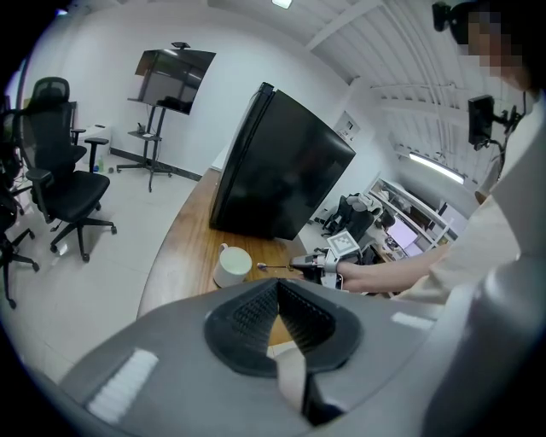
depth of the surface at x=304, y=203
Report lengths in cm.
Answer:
The depth is 49.1 centimeters.
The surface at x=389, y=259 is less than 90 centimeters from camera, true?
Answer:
nope
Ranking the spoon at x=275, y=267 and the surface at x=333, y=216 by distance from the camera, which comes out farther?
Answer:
The more distant is the surface at x=333, y=216.
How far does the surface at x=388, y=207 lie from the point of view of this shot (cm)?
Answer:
I'd estimate 251.1 centimeters.
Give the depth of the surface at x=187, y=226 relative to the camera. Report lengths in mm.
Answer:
About 402 millimeters.
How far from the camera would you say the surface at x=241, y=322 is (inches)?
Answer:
Roughly 2.4 inches from the viewpoint.
